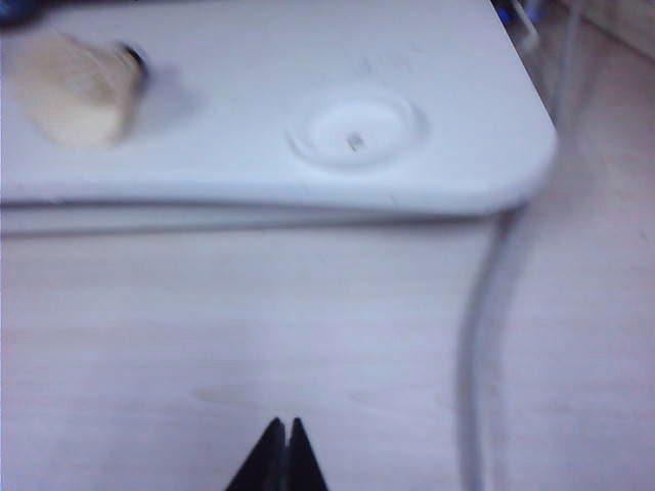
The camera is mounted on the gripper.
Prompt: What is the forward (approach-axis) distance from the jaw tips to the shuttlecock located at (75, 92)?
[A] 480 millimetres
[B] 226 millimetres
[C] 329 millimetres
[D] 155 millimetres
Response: B

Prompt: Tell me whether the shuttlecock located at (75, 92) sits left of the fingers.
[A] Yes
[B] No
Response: A

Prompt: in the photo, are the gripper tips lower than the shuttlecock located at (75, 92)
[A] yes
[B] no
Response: A

